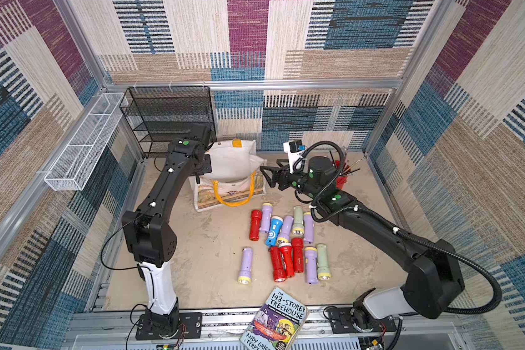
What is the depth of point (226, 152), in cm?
99.5
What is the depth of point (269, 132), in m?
1.182
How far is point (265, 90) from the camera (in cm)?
100.8
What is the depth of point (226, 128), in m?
1.161
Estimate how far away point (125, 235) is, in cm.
51.3
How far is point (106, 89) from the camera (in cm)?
93.7
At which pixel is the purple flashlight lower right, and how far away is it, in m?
(311, 256), 0.858 m
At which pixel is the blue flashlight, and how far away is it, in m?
(275, 227), 0.932 m
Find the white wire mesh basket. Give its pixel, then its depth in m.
(100, 122), 0.870 m
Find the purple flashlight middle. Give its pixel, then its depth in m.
(283, 236), 0.907 m
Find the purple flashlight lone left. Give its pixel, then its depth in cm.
(247, 251), 87.1 cm
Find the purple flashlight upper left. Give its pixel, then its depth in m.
(266, 207), 0.988 m
